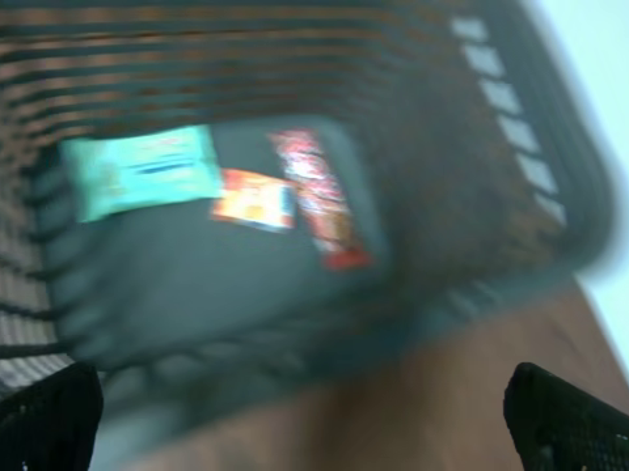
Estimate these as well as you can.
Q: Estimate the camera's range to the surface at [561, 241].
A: 11.8 in
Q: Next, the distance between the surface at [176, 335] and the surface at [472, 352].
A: 14.4 in
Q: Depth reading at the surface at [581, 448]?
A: 2.9 in
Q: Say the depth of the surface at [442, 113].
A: 15.8 in
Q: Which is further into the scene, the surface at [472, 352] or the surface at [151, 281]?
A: the surface at [472, 352]
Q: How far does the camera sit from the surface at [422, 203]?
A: 17.5 in
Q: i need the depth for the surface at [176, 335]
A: 15.6 in
